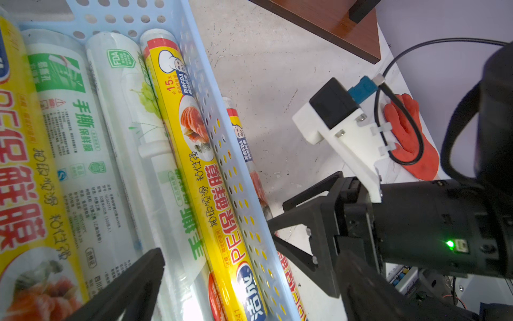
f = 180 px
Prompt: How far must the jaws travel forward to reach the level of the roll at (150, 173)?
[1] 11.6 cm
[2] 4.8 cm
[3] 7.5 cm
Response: 3

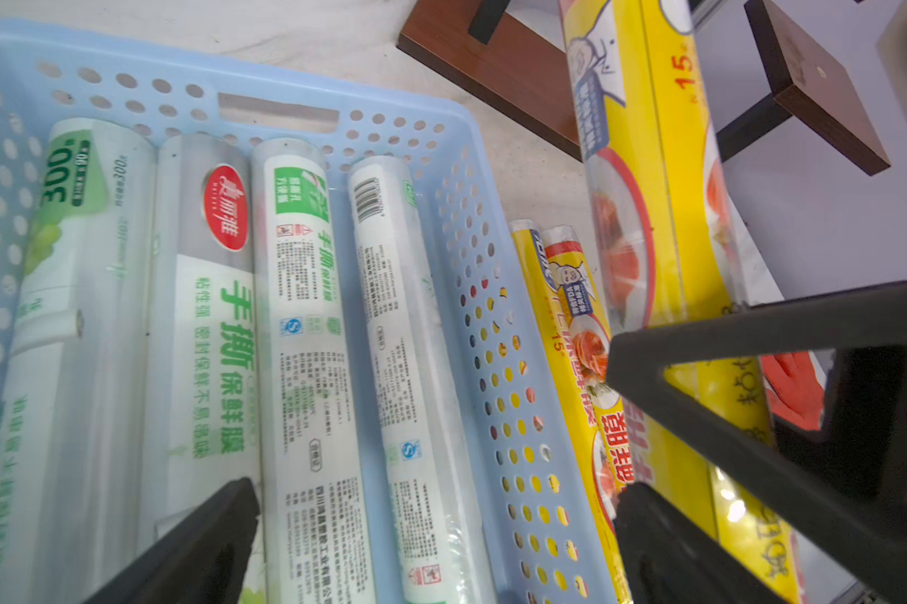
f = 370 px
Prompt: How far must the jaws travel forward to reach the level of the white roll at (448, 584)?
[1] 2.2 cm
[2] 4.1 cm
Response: 2

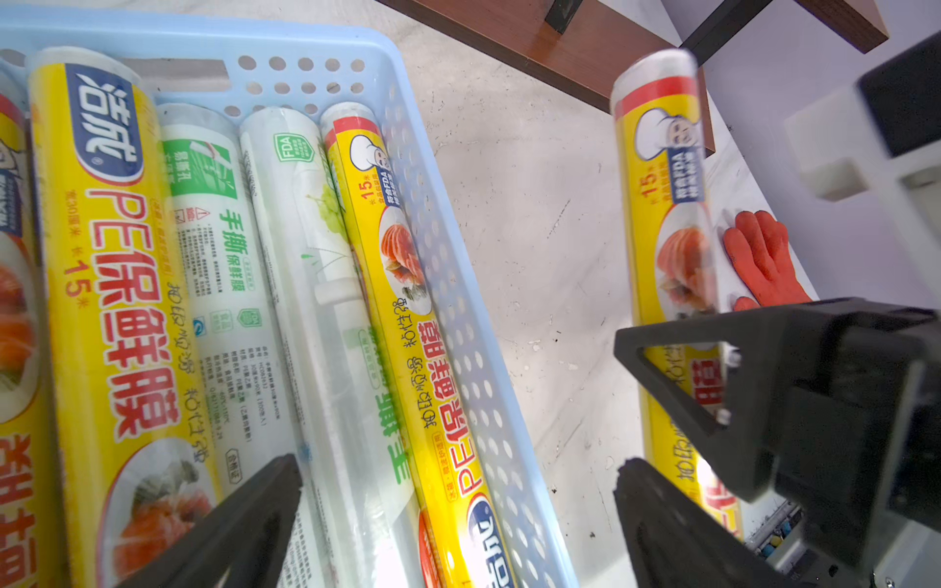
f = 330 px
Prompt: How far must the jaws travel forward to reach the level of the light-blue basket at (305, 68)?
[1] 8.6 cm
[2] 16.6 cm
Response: 2

